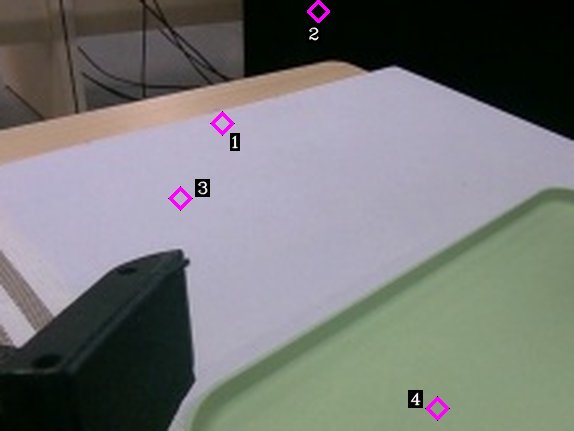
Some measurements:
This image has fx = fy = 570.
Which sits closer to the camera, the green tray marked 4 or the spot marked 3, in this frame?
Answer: green tray marked 4
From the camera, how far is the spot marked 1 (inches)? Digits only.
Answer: 21.5
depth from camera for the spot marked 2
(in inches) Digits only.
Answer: 52.2
